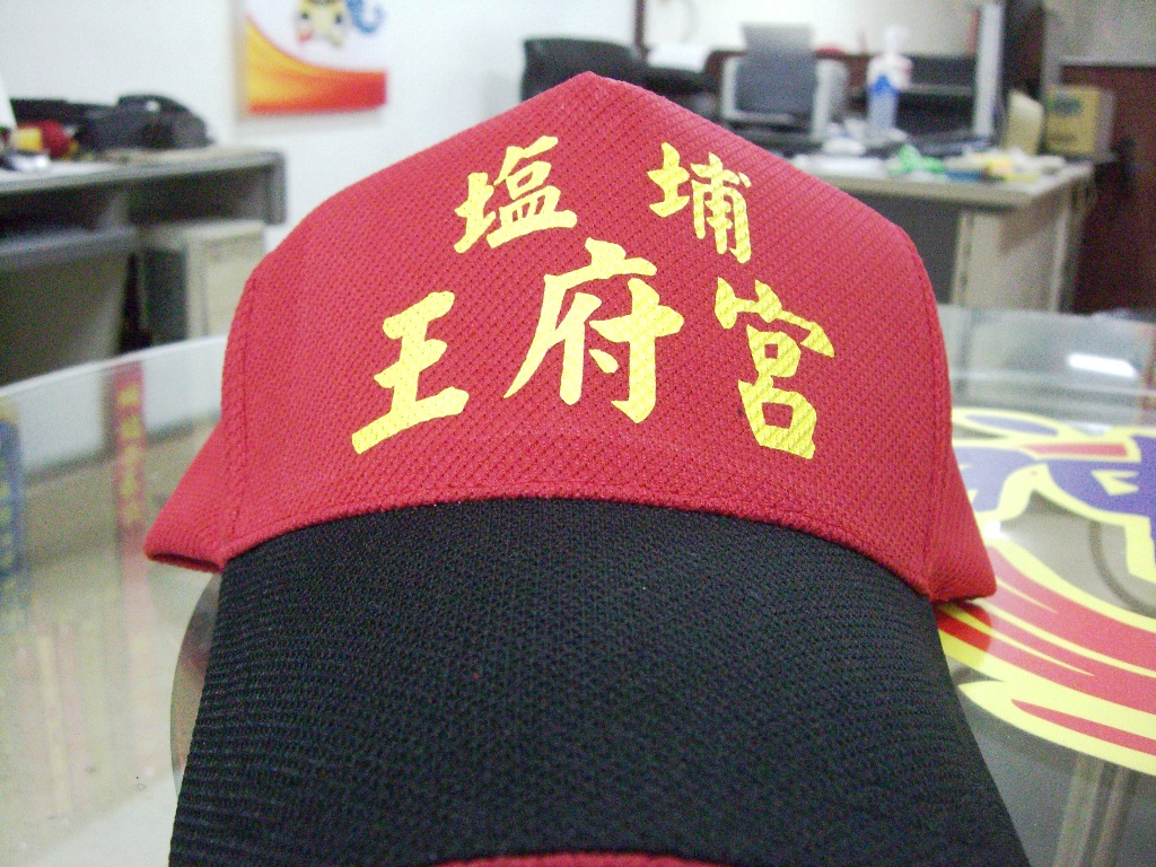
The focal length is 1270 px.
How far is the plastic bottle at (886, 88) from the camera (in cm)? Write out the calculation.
Opposite edges: (887, 26), (887, 132)
True size ≈ 27.8 cm
Size in pixels = 132 − 26 = 106 px
Depth = focal length × true size / size in pixels = 1270 × 27.8 / 106 = 333.1 cm
